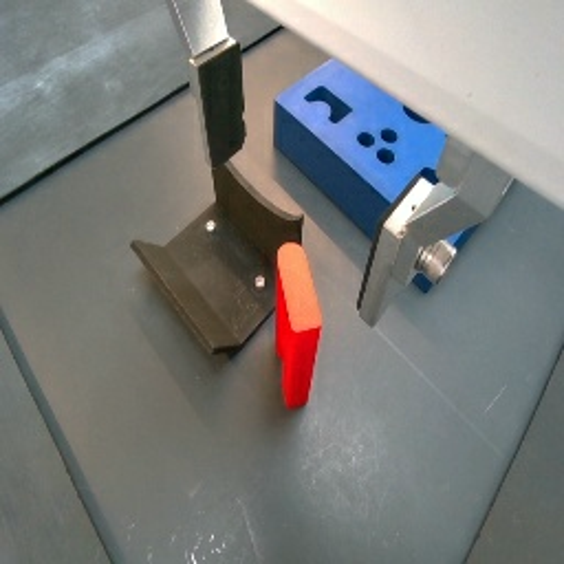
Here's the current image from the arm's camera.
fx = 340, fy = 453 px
How far into the scene is the fixture seen at x=353, y=150, counting from the camera?
I'd say 35.8cm.

How far into the scene is the board seen at x=333, y=142, counting from the camera?
I'd say 36.3cm.

How far into the scene is the surface at x=375, y=399, counting from the camera?
I'd say 29.5cm.

How far into the scene is the surface at x=476, y=534, counting from the camera?
I'd say 25.3cm.

How far into the scene is the surface at x=159, y=194, counting from the camera?
I'd say 39.6cm.

How far into the scene is the surface at x=186, y=468, counting from the camera?
I'd say 27.0cm.

